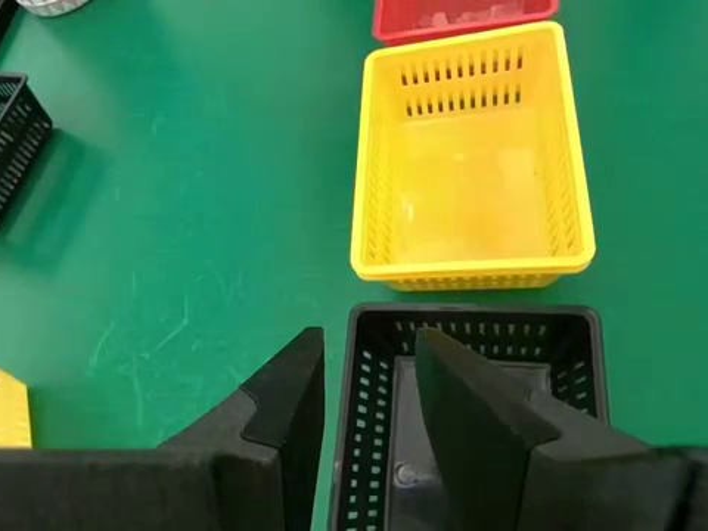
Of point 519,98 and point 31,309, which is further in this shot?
point 31,309

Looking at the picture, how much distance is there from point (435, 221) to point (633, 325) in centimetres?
12.5

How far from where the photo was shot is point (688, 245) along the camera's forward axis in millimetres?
278

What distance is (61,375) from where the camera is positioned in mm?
337

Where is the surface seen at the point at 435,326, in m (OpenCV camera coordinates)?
(0.041, 0.031, 0.247)

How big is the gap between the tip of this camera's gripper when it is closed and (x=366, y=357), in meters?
0.139

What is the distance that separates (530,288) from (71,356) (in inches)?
12.74

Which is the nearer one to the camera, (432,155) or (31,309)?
(432,155)

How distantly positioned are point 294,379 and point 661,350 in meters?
0.251

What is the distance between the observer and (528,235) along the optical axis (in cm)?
29.6

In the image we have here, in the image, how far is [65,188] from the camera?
415 millimetres

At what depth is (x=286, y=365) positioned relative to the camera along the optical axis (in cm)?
8.4

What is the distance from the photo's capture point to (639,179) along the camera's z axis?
30.0 centimetres

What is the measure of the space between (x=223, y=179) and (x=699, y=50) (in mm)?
342

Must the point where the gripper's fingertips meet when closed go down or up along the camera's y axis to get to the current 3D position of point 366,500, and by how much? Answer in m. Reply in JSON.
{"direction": "down", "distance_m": 0.095}

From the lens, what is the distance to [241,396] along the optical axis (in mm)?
72

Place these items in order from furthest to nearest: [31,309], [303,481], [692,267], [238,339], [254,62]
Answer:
[254,62] > [31,309] > [238,339] > [692,267] > [303,481]

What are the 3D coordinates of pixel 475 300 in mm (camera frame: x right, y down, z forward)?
(72, 21, 291)

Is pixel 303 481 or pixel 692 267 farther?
pixel 692 267

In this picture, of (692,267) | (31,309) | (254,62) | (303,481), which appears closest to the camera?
(303,481)

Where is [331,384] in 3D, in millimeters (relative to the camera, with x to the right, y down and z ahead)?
(-14, 73, 292)

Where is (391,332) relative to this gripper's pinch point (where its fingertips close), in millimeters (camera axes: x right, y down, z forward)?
(16, 16, 149)

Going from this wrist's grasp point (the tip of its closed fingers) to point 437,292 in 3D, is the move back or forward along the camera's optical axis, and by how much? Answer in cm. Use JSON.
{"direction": "forward", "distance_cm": 18.7}

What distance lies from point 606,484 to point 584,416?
0.023 meters

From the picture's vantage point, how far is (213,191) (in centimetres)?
37.4

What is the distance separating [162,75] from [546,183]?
358 millimetres

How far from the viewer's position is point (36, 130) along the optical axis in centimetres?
42.7
